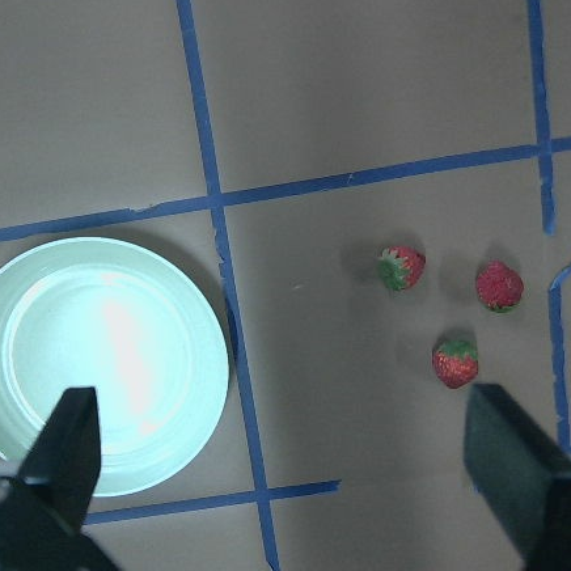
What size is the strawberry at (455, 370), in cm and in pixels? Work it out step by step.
Actual size ≈ 3.4 cm
Edges: (455, 341), (455, 388)
Size in the image = 388 - 341 = 47 px
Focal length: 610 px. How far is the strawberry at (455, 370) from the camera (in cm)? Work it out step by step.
Distance from the camera = focal length × actual size / size in the image = 610 × 3.4 / 47 = 44.1 cm
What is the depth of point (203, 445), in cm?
45.4
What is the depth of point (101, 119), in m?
0.439
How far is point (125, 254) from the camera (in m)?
0.441
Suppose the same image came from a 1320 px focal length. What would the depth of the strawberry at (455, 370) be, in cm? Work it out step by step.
Distance from the camera = focal length × actual size / size in the image = 1320 × 3.4 / 47 = 95.5 cm
